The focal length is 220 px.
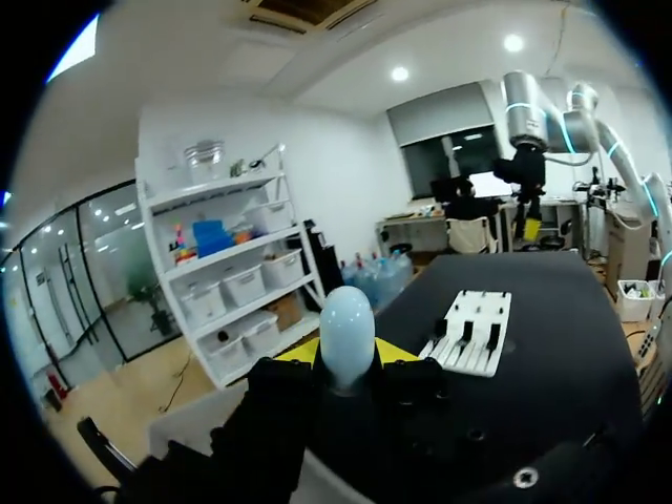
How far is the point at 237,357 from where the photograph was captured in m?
1.331

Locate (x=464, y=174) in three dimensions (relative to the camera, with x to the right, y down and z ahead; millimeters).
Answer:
(1631, -1125, 2595)

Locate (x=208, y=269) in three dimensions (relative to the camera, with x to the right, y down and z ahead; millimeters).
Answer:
(-1147, 108, 1582)

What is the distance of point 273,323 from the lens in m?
1.558

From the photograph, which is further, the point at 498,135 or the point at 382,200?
the point at 382,200

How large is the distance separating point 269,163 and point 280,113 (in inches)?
27.07

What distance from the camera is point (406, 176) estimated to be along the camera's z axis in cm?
324.0

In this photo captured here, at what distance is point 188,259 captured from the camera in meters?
1.167

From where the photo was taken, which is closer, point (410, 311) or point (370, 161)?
point (410, 311)

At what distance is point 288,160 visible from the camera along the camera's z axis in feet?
6.926

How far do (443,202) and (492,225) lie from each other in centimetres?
75.2

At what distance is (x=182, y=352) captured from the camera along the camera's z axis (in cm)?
189.8

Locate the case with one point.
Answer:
(347, 334)

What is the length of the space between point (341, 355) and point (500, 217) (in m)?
2.741

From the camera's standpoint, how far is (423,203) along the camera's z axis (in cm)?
300.6

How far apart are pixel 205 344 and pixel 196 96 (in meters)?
2.226

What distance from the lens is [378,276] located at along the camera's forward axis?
2.012 m

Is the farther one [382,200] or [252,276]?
[382,200]
